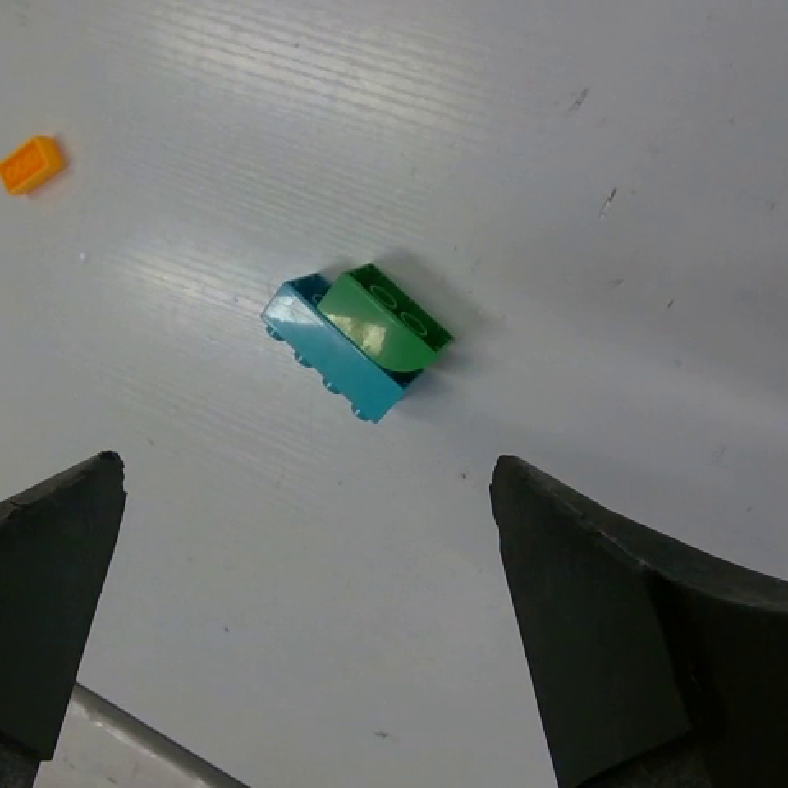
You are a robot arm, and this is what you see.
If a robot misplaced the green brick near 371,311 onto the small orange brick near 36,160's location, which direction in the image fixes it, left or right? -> right
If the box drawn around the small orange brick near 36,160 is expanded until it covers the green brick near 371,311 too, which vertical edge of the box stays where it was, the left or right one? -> left
